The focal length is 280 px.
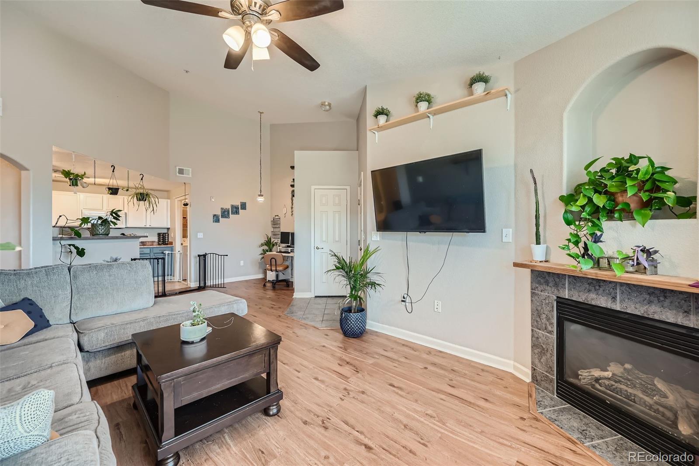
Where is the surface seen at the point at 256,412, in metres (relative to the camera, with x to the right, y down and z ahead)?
(-0.60, 1.17, 1.81)

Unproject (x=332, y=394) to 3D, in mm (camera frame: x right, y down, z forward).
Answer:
(-127, 1184, 2055)

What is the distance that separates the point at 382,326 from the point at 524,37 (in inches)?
120

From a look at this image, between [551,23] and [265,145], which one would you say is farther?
[265,145]

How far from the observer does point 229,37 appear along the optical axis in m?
2.04

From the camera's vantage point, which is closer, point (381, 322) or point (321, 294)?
point (381, 322)

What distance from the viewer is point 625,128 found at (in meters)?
1.95

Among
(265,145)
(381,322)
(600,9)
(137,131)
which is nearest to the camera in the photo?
(600,9)

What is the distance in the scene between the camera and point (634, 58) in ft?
5.91

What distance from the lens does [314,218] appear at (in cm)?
505

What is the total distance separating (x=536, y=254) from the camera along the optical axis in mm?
2131

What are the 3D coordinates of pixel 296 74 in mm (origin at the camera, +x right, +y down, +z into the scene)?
(-661, -1988, 3506)

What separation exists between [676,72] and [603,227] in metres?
1.02

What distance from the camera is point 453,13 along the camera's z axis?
86.4 inches

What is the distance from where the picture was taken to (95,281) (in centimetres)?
240

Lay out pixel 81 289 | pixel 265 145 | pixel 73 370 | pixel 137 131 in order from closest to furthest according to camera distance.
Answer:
pixel 73 370
pixel 81 289
pixel 137 131
pixel 265 145

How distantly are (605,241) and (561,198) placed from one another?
0.38 metres

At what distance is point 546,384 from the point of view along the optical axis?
2.09m

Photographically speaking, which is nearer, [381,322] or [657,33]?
[657,33]

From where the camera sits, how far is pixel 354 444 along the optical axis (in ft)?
5.19

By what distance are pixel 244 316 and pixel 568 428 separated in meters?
3.48

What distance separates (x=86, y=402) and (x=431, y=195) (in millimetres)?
2610

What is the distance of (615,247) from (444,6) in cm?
212
